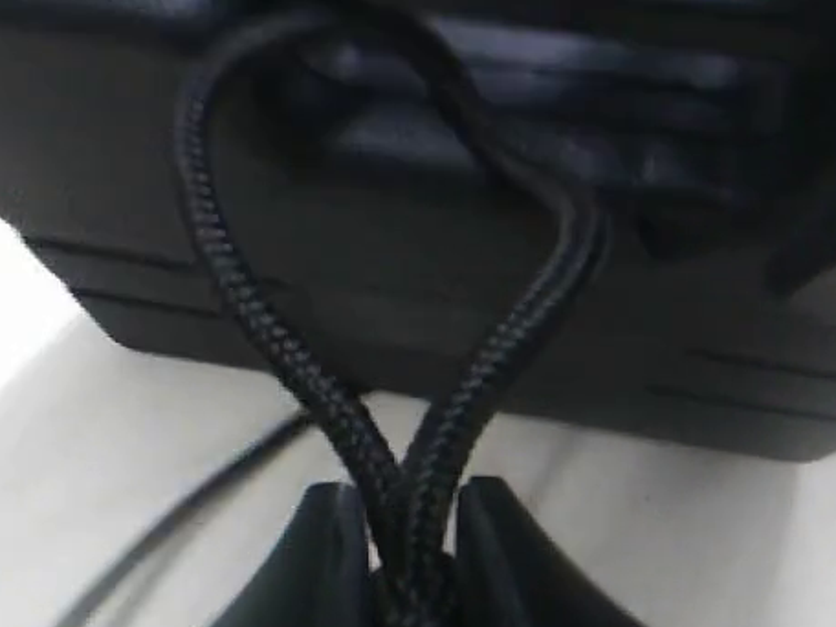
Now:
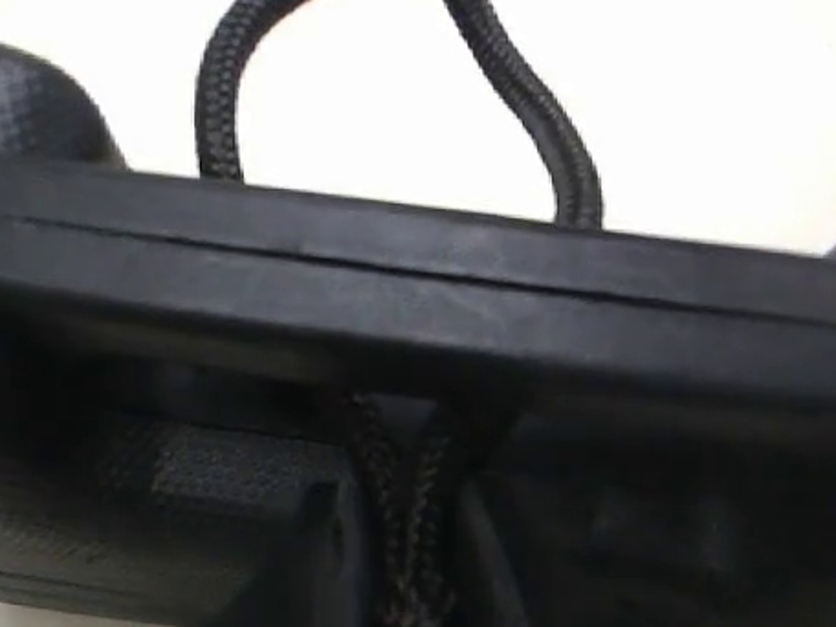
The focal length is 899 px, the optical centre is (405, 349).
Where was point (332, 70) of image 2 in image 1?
out of view
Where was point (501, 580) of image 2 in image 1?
on the gripper
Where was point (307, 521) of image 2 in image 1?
on the gripper
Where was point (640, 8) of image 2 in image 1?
out of view
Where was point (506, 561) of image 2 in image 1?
on the gripper
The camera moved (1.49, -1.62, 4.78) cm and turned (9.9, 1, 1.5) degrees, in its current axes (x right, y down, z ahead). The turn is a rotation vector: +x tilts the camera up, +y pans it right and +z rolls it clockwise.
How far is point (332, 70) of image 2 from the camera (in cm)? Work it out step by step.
Match in image 1: out of view, so can't triangulate
Depth ≈ 49.0 cm
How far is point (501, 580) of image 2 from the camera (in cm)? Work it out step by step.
Match in image 1: it moves with the camera, so can't triangulate
Depth ≈ 8.9 cm
